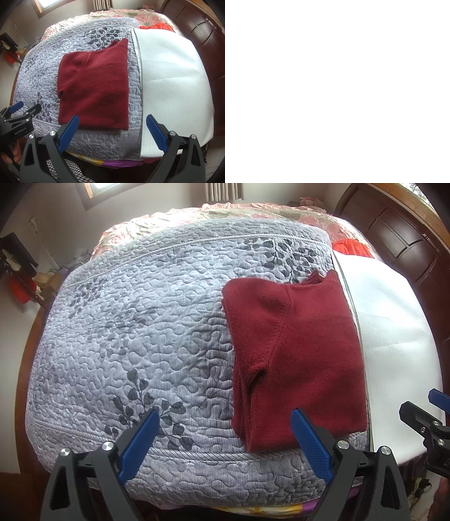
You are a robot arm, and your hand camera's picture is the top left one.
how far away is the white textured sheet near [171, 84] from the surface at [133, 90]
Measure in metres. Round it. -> About 0.15 m, straight-line.
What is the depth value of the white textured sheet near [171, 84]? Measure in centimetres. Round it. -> Close to 25 cm.
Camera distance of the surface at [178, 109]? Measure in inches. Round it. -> I'd estimate 9 in.
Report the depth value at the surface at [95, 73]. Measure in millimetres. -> Maybe 255 mm.
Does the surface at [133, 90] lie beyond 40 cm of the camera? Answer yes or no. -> No.
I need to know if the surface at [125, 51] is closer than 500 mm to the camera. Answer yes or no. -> Yes.
